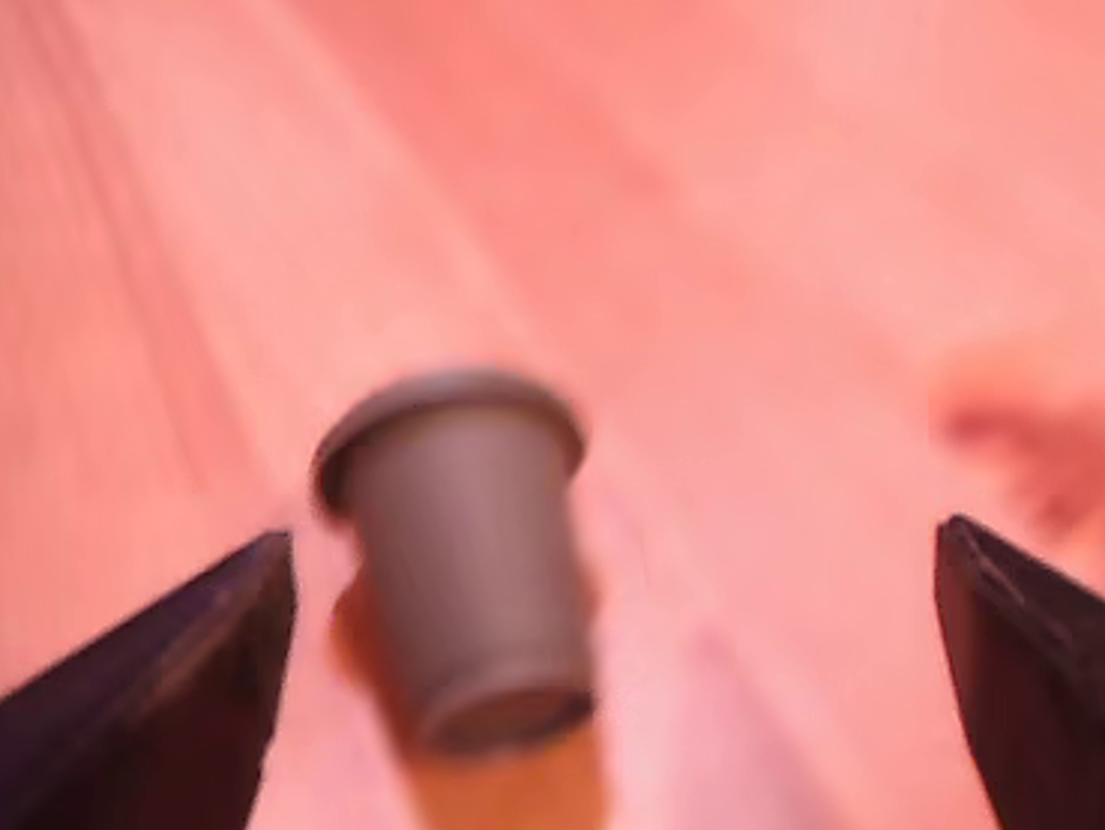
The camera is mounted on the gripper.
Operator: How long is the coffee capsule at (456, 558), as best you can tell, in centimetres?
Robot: I'd put the coffee capsule at (456, 558) at 4.4 cm.
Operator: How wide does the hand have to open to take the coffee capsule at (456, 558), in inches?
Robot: About 1.1 in, judging by the image.
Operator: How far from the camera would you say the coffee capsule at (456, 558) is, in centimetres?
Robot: Depth: 15.6 cm.
